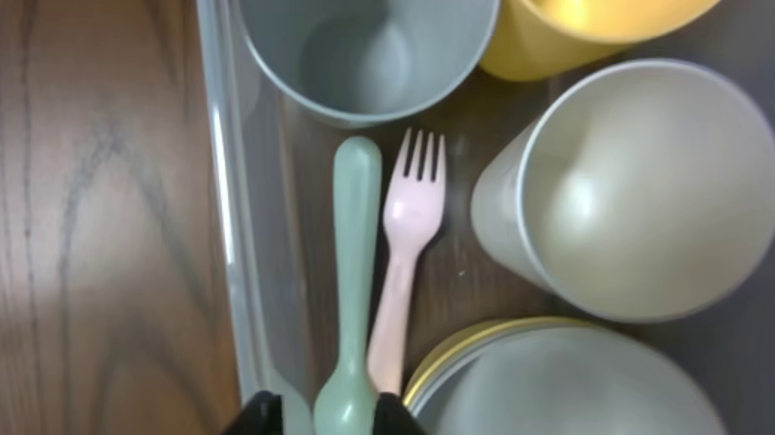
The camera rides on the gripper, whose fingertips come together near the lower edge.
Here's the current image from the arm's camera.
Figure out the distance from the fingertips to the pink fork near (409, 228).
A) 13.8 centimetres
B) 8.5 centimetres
A) 13.8 centimetres

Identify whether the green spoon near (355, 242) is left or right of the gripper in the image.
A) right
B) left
A) right

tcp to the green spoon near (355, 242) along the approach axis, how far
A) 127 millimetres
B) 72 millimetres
A) 127 millimetres

